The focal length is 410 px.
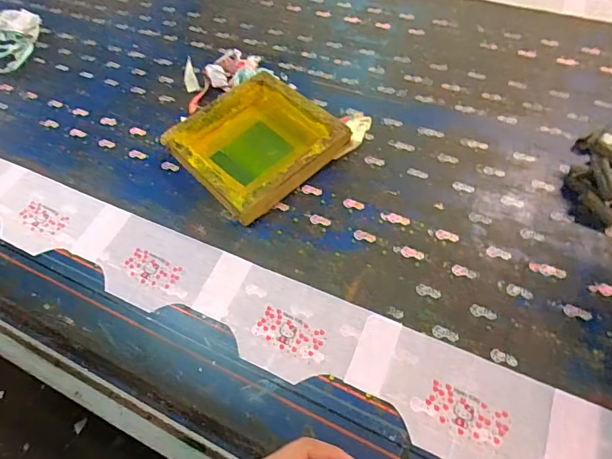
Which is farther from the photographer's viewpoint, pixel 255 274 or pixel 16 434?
pixel 16 434

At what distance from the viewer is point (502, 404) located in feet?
1.703

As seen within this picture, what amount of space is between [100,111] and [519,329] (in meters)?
0.883

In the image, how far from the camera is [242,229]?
2.214ft

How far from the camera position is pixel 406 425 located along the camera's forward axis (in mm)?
510

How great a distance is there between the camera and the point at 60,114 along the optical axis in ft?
2.873

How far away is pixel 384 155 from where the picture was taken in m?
0.748

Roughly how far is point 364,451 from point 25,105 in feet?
3.230

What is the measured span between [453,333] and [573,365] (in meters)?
0.150

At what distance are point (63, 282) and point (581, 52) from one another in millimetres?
1104

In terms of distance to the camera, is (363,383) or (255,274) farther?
(255,274)

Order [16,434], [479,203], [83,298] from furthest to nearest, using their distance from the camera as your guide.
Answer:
[16,434], [479,203], [83,298]

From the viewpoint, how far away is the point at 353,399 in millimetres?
528

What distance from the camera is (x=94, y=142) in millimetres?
821

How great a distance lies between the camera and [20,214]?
0.720m

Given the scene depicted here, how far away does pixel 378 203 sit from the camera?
27.22 inches

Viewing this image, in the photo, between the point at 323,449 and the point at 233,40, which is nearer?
the point at 323,449

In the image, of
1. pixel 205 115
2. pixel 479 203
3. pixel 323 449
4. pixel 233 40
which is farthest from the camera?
pixel 233 40

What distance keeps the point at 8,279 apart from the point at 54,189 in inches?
6.98

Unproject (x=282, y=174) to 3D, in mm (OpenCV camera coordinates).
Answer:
(-39, -91, 675)

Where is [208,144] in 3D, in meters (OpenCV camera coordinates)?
(-0.186, -0.162, 0.772)

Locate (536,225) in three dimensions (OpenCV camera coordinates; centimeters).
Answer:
(35.8, -0.7, 65.3)

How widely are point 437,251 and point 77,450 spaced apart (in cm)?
156.8
